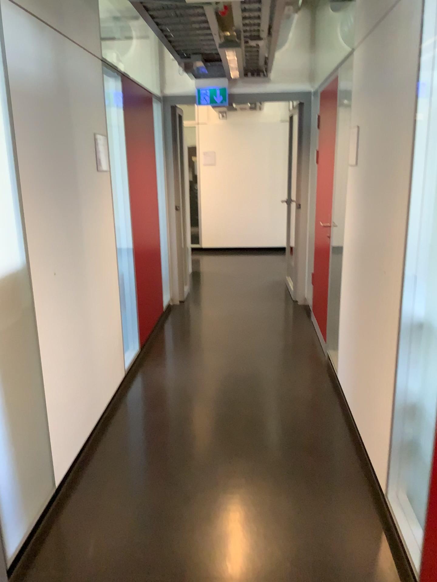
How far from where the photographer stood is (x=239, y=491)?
231 centimetres

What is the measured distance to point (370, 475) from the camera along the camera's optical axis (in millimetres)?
2258

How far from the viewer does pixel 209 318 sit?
4832mm

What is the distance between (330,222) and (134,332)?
69.7 inches

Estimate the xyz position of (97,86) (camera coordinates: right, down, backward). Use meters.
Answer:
(-0.71, -1.18, -2.87)

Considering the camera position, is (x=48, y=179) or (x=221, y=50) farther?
(x=221, y=50)

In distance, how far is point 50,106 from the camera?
2209 mm

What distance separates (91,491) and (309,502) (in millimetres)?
1037

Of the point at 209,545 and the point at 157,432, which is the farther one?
the point at 157,432

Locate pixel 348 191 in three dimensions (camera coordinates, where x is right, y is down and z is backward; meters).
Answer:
(0.89, -0.64, -3.29)

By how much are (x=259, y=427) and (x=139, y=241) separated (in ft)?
6.27

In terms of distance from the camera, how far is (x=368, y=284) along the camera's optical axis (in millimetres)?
2355

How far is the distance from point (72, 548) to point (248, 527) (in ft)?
2.40

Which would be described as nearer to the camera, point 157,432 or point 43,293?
point 43,293

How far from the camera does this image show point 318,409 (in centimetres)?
303

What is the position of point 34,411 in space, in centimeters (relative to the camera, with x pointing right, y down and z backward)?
(-78, 54, -205)

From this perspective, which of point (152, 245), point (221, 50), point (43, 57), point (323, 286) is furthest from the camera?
point (152, 245)

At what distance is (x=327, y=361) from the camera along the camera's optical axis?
3.65 metres

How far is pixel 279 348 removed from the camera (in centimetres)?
405

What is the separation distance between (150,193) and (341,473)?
2.99 metres

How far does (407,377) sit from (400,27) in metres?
1.37

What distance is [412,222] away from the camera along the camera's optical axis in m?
1.83

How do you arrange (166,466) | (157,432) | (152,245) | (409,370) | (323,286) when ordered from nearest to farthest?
(409,370) < (166,466) < (157,432) < (323,286) < (152,245)
